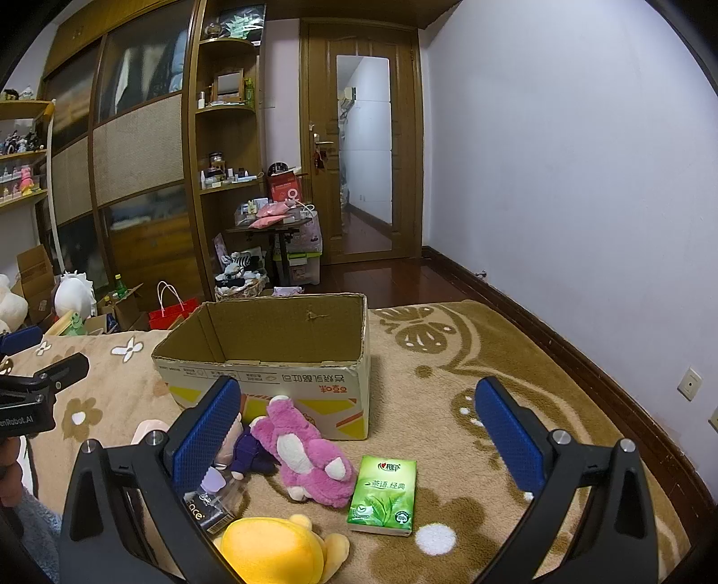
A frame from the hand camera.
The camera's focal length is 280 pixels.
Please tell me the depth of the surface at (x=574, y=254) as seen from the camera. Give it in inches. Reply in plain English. It's roughly 34.0in from the lens.
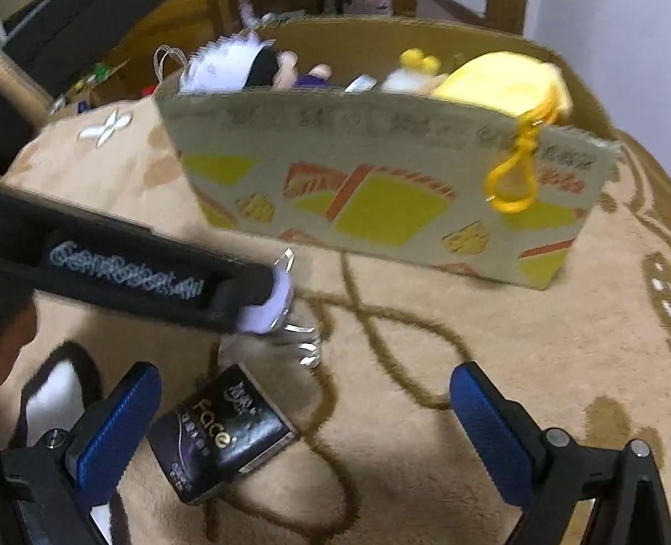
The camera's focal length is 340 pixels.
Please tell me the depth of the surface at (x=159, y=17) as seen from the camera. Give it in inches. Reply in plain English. It's roughly 38.4in from the lens.
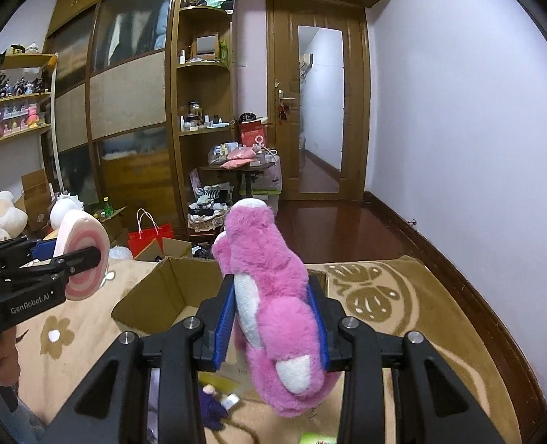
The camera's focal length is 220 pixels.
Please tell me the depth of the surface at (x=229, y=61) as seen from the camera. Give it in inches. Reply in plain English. It's roughly 46.2in from the lens.
